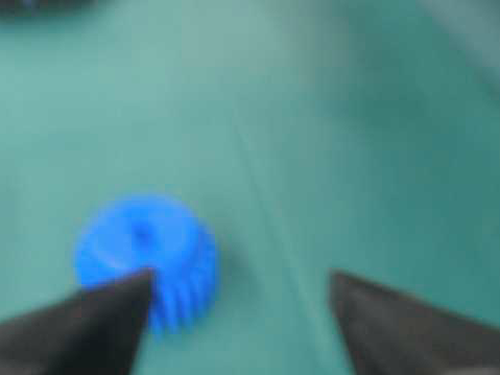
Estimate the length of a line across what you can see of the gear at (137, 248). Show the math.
Physical size ~ 8.1 cm
Endpoints: (92, 219), (214, 298)
Size in pixels = sqrt((214 - 92)**2 + (298 - 219)**2) = 145 px
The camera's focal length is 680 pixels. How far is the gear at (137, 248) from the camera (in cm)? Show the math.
Distance from the camera = focal length * physical size / size in pixels = 680 * 8.1 / 145 = 38.0 cm
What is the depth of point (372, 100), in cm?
52.6
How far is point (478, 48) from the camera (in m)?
0.564
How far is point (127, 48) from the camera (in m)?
0.571
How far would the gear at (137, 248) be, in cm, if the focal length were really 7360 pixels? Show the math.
Distance from the camera = focal length * physical size / size in pixels = 7360 * 8.1 / 145 = 411.1 cm
